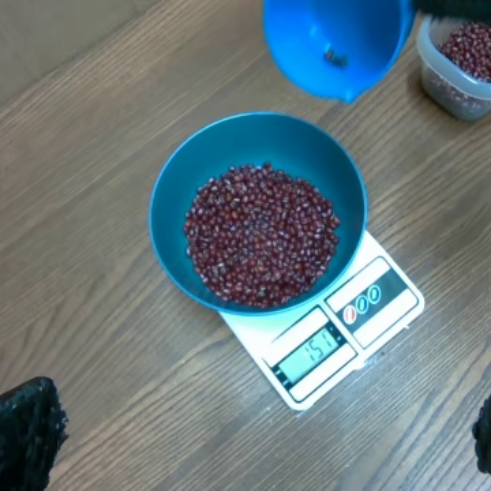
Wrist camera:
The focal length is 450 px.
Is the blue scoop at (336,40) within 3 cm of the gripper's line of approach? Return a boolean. False
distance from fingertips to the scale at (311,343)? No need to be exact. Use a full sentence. The scale sits 30 cm from the gripper's fingertips.
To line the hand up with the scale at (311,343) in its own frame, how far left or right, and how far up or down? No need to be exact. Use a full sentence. The sideways and vertical offset from the gripper's axis to the scale at (311,343) is 3 cm to the right and 17 cm down.
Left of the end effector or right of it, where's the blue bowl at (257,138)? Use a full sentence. For alignment with the blue bowl at (257,138), the direction of travel is left.
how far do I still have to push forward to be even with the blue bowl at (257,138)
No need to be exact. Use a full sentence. The forward distance from the fingertips along the gripper's pointing direction to the blue bowl at (257,138) is 32 cm.
